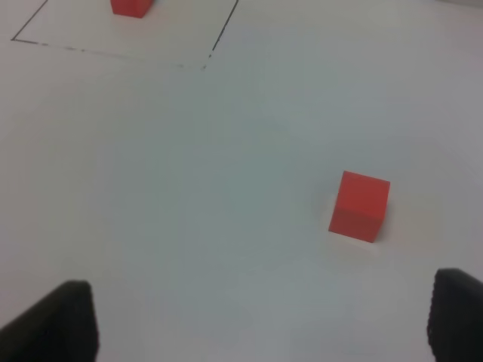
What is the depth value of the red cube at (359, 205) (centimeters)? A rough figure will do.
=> 39
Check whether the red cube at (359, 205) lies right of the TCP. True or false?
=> true
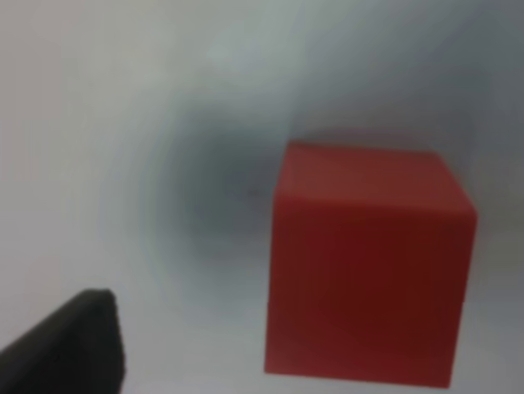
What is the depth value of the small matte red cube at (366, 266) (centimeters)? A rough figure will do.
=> 12
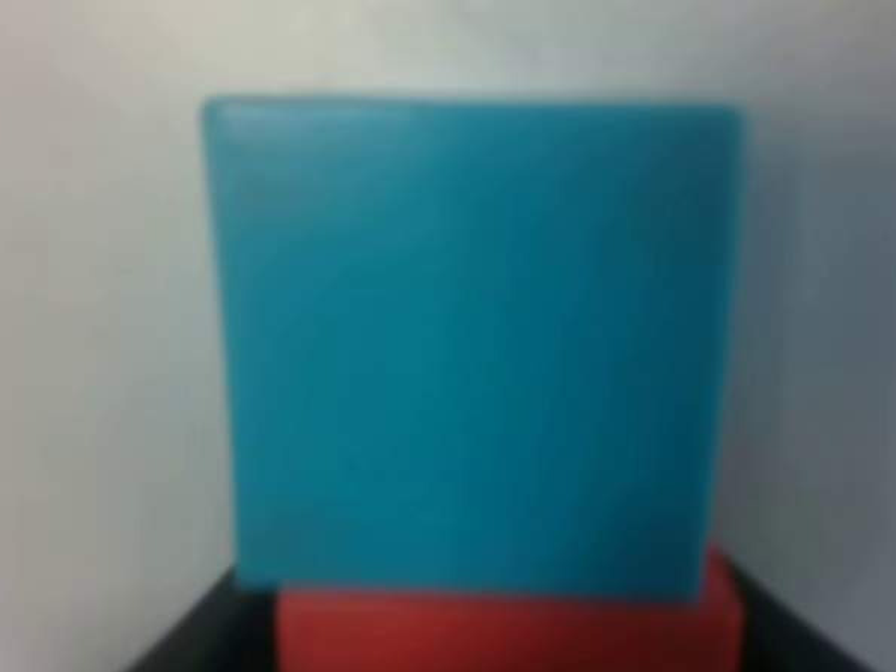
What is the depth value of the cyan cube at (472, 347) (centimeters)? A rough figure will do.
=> 8
